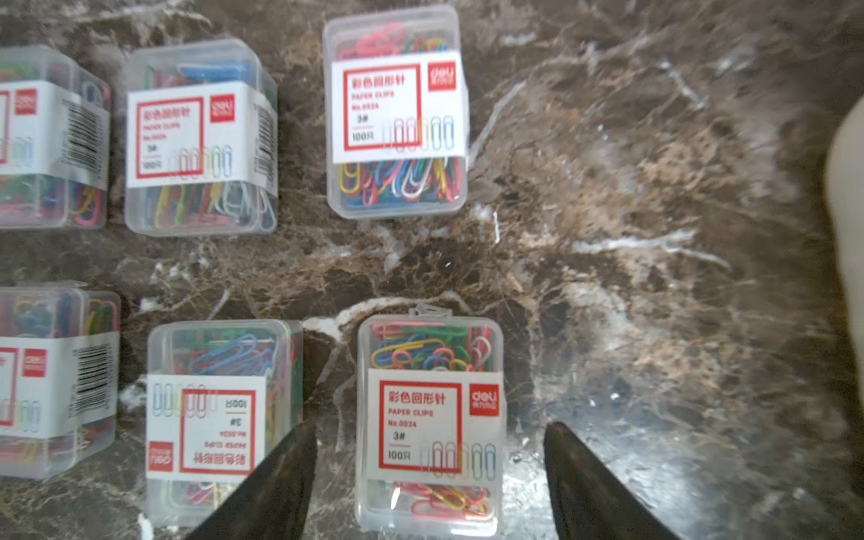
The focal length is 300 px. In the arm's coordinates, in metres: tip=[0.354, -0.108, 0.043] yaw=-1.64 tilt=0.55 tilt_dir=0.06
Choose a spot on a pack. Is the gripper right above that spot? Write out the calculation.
Pack: at (430, 421)
Going straight down, the gripper lands at: (431, 427)
Error right in the image ≈ 0.001 m
Error up in the image ≈ 0.001 m
Image right, in the arm's axes = (cos(yaw), sin(yaw)) = (cos(-1.64), sin(-1.64)) = (-0.069, -0.998)
Image up, in the arm's axes = (-sin(yaw), cos(yaw)) = (0.998, -0.069)
Move = error right * image right + error up * image up = 0.001 * (-0.069, -0.998) + 0.001 * (0.998, -0.069) = (0.001, -0.001) m
Target = tip + move = (0.354, -0.108) + (0.001, -0.001) = (0.355, -0.109) m
Distance to move = sqrt(0.001^2 + (-0.001)^2) = 0.001 m
Lined up (within 0.02 m)? 0.001 < 0.02, so yes
